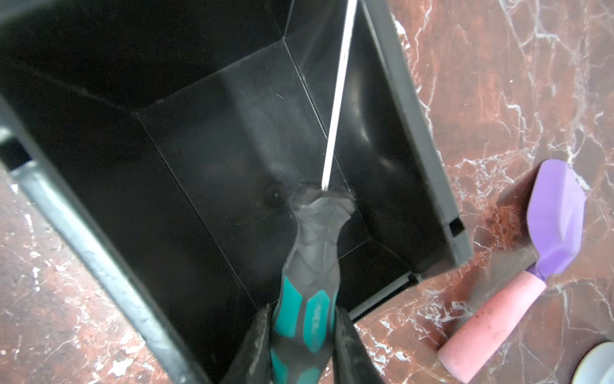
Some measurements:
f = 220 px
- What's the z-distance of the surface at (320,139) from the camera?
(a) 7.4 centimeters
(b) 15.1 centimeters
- b
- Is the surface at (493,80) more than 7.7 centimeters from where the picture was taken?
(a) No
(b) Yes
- b
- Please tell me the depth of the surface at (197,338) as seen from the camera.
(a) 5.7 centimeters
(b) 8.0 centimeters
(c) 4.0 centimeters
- b
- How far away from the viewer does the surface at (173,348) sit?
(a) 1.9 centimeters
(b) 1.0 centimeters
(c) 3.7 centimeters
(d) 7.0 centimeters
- d
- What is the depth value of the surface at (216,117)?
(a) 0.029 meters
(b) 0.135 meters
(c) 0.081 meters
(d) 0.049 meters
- b
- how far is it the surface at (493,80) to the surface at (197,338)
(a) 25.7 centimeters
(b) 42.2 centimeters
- a
